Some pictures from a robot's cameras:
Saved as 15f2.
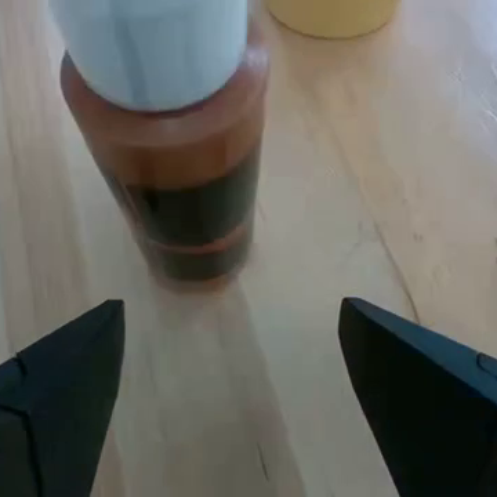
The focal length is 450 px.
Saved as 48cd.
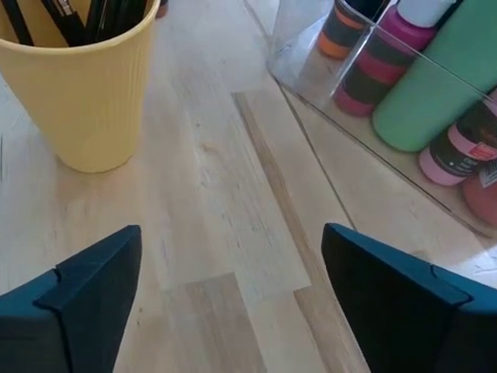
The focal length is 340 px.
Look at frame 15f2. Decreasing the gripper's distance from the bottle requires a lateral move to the left.
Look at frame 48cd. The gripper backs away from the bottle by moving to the left.
